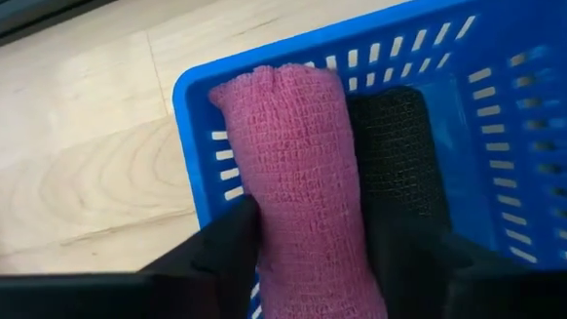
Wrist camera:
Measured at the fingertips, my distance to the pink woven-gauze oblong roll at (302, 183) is 2 cm.
